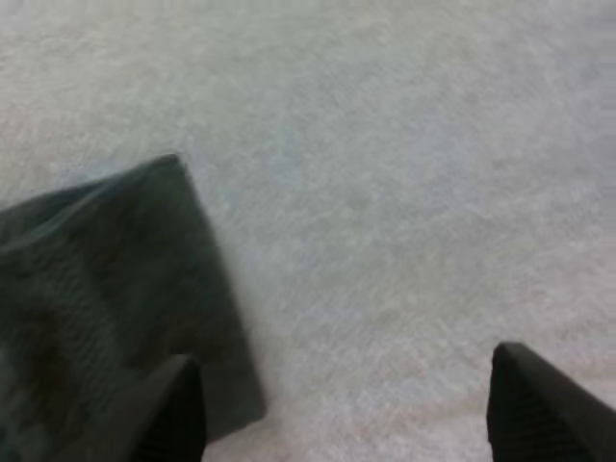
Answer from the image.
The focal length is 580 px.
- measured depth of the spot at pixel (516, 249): 375 millimeters.
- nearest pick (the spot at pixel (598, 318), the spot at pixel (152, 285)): The spot at pixel (152, 285).
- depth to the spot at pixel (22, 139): 361 millimeters.
